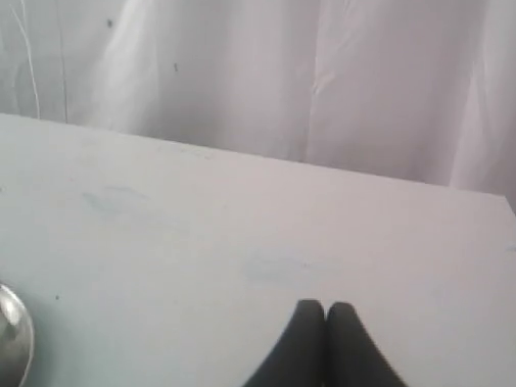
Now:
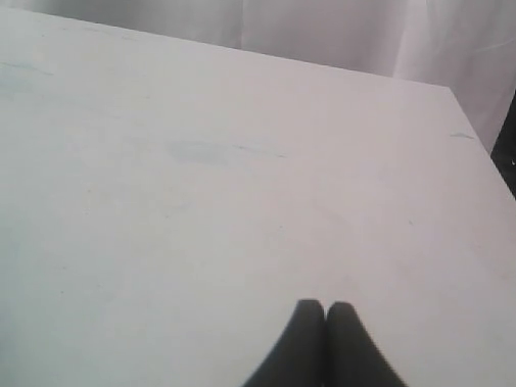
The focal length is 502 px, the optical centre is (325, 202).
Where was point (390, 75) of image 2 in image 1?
[447, 183]
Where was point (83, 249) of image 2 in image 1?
[170, 374]
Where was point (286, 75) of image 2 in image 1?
[348, 188]
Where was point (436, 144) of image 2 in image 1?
[492, 261]
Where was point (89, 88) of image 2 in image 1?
[177, 208]
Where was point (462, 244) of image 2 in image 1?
out of view
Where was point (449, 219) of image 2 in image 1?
[506, 345]
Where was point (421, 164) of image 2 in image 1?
[477, 283]
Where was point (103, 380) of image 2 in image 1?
out of view
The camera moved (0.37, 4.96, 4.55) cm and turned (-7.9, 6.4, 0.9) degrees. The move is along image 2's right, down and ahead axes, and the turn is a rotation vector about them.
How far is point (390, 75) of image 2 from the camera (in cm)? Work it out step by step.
Same point in image 1: (447, 183)
Lens distortion: small
Without the rotation = (447, 183) rotated by (7.9, -6.4, -0.9) degrees = (389, 112)
Disparity in y = 112 - 75 = 37 px
Pixels from centre = 112 - 202 = -90 px
Depth = (focal length * move down - pixels from centre * move ahead) / disparity = (502 * 4.96 - (-90) * 4.55) / 37 = (2489.92 - (-409.5)) / 37 = 2899.42 / 37 = 78.4 cm
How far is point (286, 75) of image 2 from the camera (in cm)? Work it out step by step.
Same point in image 1: (348, 188)
Lens distortion: small
Without the rotation = (348, 188) rotated by (7.9, -6.4, -0.9) degrees = (291, 118)
Disparity in y = 118 - 75 = 43 px
Pixels from centre = 118 - 202 = -84 px
Depth = (focal length * move down - pixels from centre * move ahead) / disparity = (502 * 4.96 - (-84) * 4.55) / 43 = (2489.92 - (-382.2)) / 43 = 2872.12 / 43 = 66.8 cm
